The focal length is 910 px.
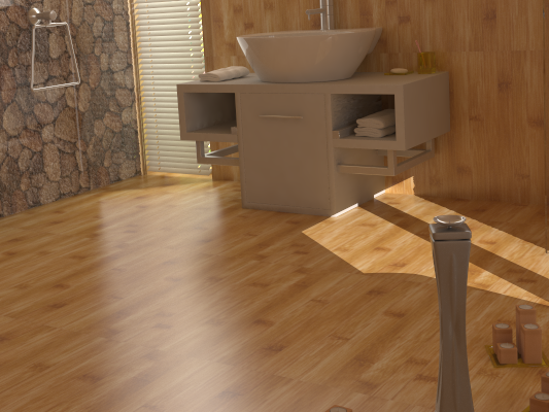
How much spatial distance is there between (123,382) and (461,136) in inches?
88.1

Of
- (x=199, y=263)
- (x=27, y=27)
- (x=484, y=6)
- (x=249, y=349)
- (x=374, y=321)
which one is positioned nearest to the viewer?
(x=249, y=349)

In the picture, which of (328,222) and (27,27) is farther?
(27,27)

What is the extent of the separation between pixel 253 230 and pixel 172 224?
397 mm

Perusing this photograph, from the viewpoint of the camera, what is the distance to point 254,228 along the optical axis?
384cm

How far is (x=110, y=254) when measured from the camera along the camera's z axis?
3.55 metres

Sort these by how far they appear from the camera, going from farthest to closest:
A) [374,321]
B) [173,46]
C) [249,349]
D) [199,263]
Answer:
[173,46] > [199,263] > [374,321] > [249,349]

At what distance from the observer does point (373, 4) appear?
13.6 ft

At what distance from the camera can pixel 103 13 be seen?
4.69 metres

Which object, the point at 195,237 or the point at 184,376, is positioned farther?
the point at 195,237

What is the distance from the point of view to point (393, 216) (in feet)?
12.8

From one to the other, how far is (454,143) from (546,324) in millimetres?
1593

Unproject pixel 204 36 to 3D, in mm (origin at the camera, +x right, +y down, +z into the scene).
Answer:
(-363, -879, 4685)

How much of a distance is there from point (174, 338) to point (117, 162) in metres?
2.36

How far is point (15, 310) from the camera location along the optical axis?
2966mm

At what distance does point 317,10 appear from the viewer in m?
4.14

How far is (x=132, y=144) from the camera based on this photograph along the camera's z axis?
4.97m

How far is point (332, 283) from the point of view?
10.1ft

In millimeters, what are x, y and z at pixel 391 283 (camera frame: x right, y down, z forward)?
(383, 252, 3054)

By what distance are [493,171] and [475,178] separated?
0.30 feet

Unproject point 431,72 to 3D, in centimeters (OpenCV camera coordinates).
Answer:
(68, -58, 399)

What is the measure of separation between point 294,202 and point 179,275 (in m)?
0.93

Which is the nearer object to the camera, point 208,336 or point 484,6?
point 208,336
